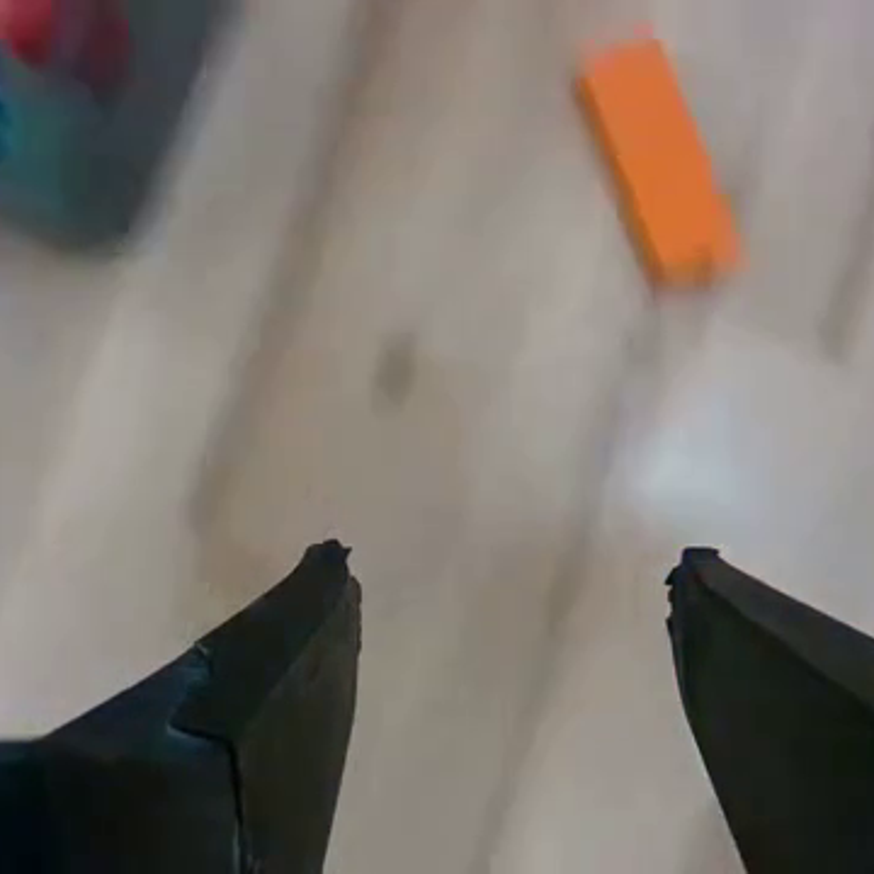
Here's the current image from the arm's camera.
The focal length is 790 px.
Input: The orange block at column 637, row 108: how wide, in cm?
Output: roughly 2.6 cm
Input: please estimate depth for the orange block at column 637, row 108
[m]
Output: roughly 0.230 m
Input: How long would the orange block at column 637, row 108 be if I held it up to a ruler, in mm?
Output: roughly 73 mm
